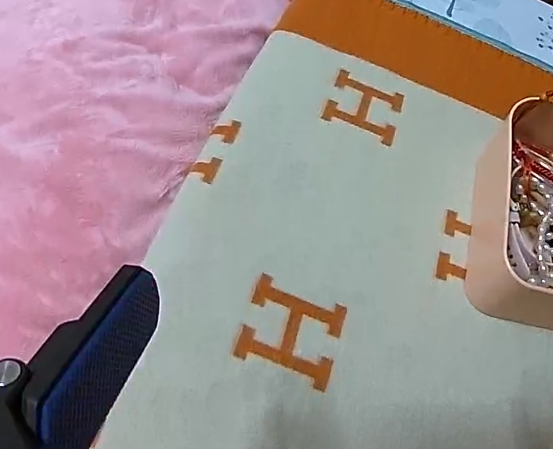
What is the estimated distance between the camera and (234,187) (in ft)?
0.85

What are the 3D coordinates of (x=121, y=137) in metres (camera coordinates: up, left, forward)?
(0.073, 0.141, 0.418)

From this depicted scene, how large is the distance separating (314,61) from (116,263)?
0.22m

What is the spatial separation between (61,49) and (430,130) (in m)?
0.38

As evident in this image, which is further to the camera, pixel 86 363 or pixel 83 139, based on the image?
pixel 83 139

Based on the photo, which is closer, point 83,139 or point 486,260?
point 486,260

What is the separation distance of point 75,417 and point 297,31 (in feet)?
0.96

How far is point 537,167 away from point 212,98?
0.31m

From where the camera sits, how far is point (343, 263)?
24.7cm

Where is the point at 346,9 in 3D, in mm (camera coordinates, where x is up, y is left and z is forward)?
(159, -49, 331)

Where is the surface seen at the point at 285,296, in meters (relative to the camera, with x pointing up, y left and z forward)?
(-0.035, -0.004, 0.237)

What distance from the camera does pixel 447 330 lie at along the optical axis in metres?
0.23

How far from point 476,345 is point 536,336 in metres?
0.04

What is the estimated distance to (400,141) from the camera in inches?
11.17

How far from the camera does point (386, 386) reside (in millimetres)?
221

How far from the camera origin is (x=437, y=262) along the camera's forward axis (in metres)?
0.25

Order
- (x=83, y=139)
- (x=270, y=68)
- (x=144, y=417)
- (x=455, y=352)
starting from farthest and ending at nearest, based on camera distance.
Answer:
1. (x=83, y=139)
2. (x=270, y=68)
3. (x=455, y=352)
4. (x=144, y=417)

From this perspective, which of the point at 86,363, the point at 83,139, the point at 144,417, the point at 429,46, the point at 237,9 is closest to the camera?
the point at 86,363

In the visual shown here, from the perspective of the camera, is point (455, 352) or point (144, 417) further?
point (455, 352)

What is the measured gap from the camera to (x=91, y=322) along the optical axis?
0.10 meters

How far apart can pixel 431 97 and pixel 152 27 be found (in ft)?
1.03

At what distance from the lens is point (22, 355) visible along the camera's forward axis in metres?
0.33

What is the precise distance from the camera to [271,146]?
0.27 meters
